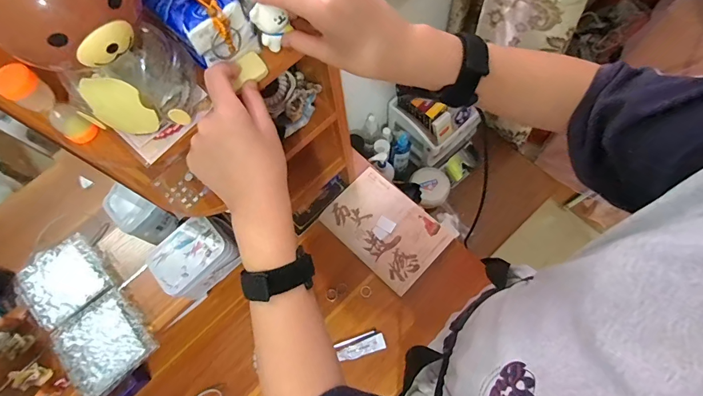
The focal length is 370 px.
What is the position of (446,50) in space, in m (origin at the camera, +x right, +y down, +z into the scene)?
(0.080, -0.124, 0.310)

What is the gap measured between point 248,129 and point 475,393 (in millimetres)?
277

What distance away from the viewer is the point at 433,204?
34.85 inches

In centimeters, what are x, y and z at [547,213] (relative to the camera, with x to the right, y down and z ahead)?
(83.1, 6.4, 156.2)

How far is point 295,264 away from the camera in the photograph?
30.3cm

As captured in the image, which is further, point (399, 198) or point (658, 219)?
point (399, 198)

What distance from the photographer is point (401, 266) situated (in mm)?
649

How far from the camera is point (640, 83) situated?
301mm

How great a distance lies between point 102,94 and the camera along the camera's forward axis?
0.273 metres

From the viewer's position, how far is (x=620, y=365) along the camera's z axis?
21.8cm

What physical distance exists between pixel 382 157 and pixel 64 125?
61.2cm

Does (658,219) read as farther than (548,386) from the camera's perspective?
Yes

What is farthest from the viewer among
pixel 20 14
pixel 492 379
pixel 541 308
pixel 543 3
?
pixel 543 3

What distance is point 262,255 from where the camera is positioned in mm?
293

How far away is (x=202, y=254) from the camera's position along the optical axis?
1.677 feet

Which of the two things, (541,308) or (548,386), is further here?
(541,308)

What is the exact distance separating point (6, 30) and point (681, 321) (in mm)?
424

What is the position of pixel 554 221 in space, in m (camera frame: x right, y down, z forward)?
(0.855, 0.097, 1.549)

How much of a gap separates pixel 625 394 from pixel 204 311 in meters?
0.642

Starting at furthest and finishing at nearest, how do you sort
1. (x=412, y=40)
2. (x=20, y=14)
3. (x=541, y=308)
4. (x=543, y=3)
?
1. (x=543, y=3)
2. (x=541, y=308)
3. (x=412, y=40)
4. (x=20, y=14)

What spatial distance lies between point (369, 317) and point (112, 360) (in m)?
0.385

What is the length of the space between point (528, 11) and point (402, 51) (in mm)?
460

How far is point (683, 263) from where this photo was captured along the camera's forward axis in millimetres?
226
